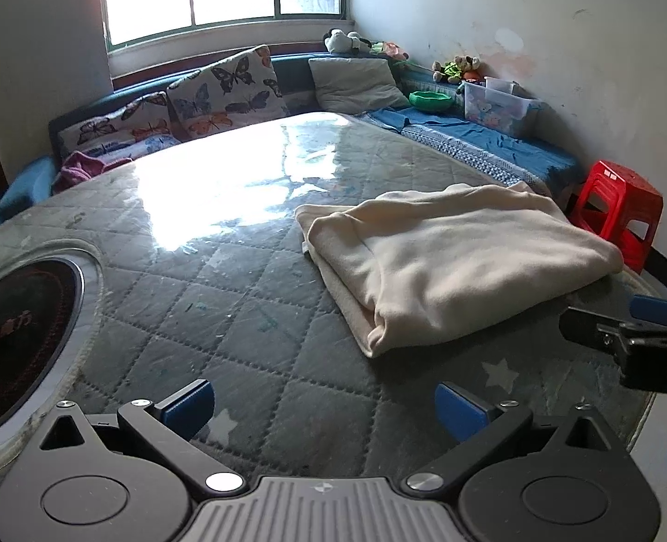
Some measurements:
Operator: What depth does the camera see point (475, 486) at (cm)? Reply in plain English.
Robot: It's about 5.4 cm away.
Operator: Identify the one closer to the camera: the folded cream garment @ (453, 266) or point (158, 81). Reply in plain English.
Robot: The folded cream garment @ (453, 266), by the look of it.
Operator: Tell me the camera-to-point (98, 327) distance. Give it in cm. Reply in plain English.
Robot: About 21.1 cm from the camera.
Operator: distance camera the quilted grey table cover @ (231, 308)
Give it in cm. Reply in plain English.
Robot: About 22.5 cm from the camera.
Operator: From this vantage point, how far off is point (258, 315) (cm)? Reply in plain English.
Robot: I'd estimate 22.0 cm.
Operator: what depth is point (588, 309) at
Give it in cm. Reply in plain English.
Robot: Looks like 22.1 cm.
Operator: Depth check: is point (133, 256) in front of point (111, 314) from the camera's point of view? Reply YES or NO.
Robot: NO
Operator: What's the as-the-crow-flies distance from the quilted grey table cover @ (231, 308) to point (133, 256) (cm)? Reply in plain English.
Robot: Around 13.5 cm.
